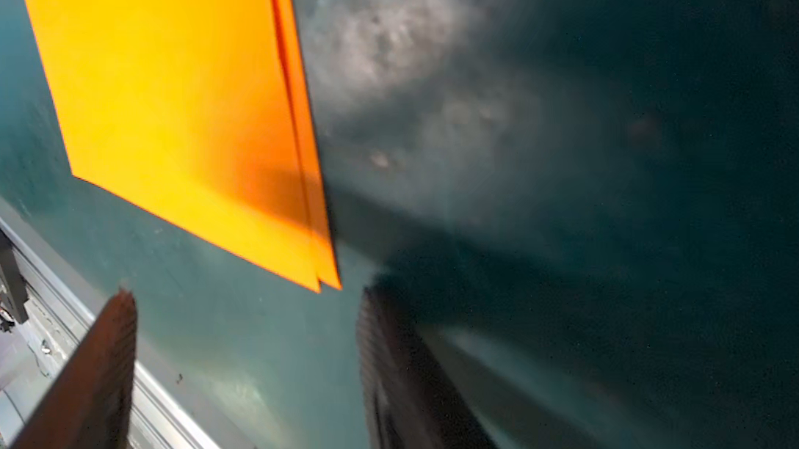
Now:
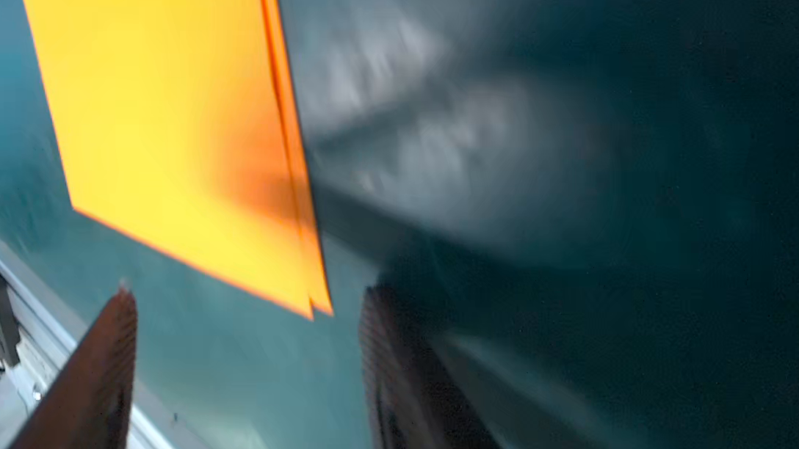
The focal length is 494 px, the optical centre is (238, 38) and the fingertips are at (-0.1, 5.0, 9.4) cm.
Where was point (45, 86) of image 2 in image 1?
[41, 55]
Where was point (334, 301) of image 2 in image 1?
[342, 278]
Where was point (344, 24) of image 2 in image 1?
out of view
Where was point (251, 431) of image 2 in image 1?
[254, 390]
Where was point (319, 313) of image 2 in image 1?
[326, 287]
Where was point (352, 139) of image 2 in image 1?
[365, 115]
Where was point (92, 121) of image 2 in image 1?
[87, 86]
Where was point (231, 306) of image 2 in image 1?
[235, 273]
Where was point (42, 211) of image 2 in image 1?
[43, 176]
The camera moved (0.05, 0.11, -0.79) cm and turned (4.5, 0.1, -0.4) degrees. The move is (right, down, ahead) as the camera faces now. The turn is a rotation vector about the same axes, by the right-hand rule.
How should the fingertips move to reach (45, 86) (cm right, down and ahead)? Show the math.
Match in image 1: (41, 55)
Lens distortion: small
Corrected for the turn = (41, 55) rotated by (-4.5, -0.1, 0.4) degrees = (39, 93)
Disparity in y = 93 - 86 = 7 px, too small to triangulate
Depth by eye ≈ 17.7 cm
Right of the camera = (x - centre x) * depth / focal length = (45 - 238) * 17.7 / 494 = -6.9 cm
Down from the camera = (y - centre y) * depth / focal length = (86 - 38) * 17.7 / 494 = 1.7 cm
From the fingertips = (right, down, depth) - fingertips = (-6.9, 1.7, 17.7) - (-0.1, 5.0, 9.4) = (-6.8, -3.3, 8.3) cm
Is that point where the fingertips would close? no
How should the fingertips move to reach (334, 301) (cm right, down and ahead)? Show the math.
Match in image 1: (342, 278)
Lens distortion: small
Corrected for the turn = (342, 278) rotated by (-4.5, -0.1, 0.4) degrees = (344, 329)
Disparity in y = 329 - 301 = 28 px
Pixels from centre = 329 - 38 = 291 px
Depth = (focal length * move down - pixels from centre * move ahead) / disparity = (494 * 0.11 - 291 * (-0.79)) / 28 = (54.34 - (-229.89)) / 28 = 284.23 / 28 = 10.2 cm
Right of the camera ≈ 2.0 cm
Down from the camera ≈ 5.2 cm
From the fingertips = (right, down, depth) - fingertips = (2.0, 5.2, 10.2) - (-0.1, 5.0, 9.4) = (2.1, 0.2, 0.8) cm
Is that point where the fingertips would close? maybe
